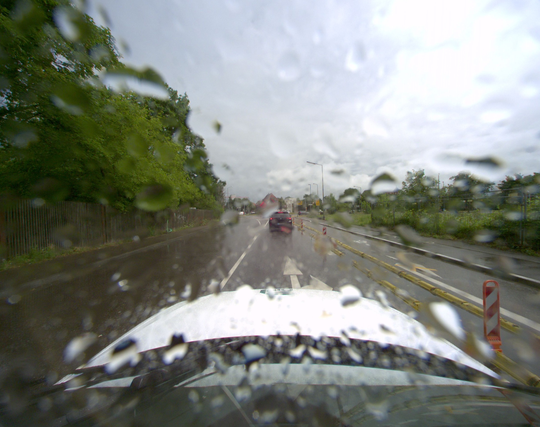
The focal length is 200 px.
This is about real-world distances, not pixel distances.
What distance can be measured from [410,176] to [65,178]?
27220mm

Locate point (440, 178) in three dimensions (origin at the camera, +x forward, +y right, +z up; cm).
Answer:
(1992, 1639, 324)

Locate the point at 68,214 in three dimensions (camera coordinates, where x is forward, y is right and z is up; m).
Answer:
(8.19, -8.34, -0.09)

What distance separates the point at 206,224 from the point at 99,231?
15.8 metres

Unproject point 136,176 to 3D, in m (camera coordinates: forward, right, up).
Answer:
(9.51, -6.46, 1.65)

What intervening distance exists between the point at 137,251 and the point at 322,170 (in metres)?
27.1

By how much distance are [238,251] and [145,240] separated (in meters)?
7.10

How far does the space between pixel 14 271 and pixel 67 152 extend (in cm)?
356

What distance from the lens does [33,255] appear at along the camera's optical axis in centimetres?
647

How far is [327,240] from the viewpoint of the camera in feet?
30.4

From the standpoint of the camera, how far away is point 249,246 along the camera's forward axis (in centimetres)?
874

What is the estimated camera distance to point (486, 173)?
4433 cm

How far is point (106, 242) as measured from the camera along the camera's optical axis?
33.3 feet

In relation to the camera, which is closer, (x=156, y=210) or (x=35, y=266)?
(x=35, y=266)

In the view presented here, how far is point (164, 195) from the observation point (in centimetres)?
1344

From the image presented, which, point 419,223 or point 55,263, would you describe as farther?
point 419,223

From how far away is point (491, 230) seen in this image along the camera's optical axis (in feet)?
24.4

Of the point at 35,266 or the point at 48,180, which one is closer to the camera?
the point at 35,266

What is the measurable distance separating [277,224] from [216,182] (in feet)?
141

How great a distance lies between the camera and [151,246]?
31.6ft

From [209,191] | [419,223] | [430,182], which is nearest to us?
[419,223]

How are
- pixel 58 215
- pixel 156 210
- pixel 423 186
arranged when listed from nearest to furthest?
1. pixel 58 215
2. pixel 156 210
3. pixel 423 186

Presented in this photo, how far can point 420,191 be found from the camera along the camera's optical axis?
1964 centimetres
